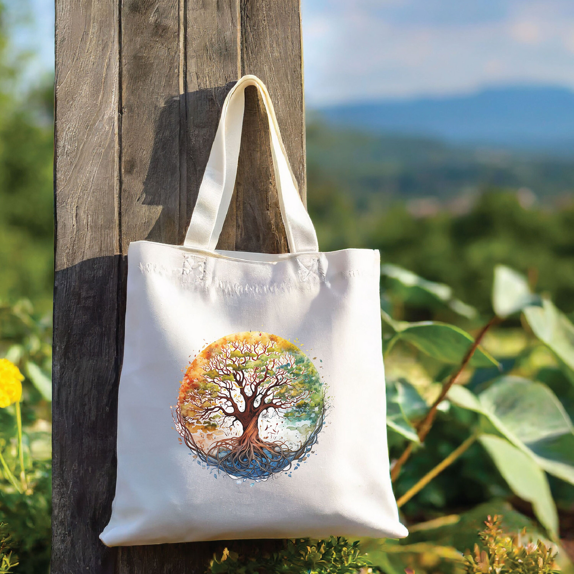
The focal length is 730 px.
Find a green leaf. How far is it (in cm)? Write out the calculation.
Pixel: (443, 342)
Opposite edges: (397, 325), (497, 362)
Apparent span = √((497 - 397)² + (362 - 325)²) = 107 px
Actual span ≈ 16.7 cm
Depth = focal length · actual span / apparent span = 730 · 16.7 / 107 = 113.9 cm
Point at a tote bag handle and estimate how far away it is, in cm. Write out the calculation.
Pixel: (228, 171)
Opposite edges: (235, 84), (292, 252)
Apparent span = √((292 - 235)² + (252 - 84)²) = 177 px
Actual span ≈ 23.6 cm
Depth = focal length · actual span / apparent span = 730 · 23.6 / 177 = 97.3 cm
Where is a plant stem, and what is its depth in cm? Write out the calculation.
Pixel: (445, 390)
Opposite edges: (391, 479), (495, 315)
Apparent span = √((495 - 391)² + (479 - 315)²) = 194 px
Actual span ≈ 30.7 cm
Depth = focal length · actual span / apparent span = 730 · 30.7 / 194 = 115.5 cm
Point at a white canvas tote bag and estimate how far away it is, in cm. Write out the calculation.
Pixel: (252, 379)
Opposite edges: (245, 79), (252, 537)
Apparent span = √((252 - 245)² + (537 - 79)²) = 458 px
Actual span ≈ 57.0 cm
Depth = focal length · actual span / apparent span = 730 · 57.0 / 458 = 90.9 cm
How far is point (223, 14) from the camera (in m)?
1.00
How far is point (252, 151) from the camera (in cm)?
101.5
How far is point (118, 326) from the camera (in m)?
0.99
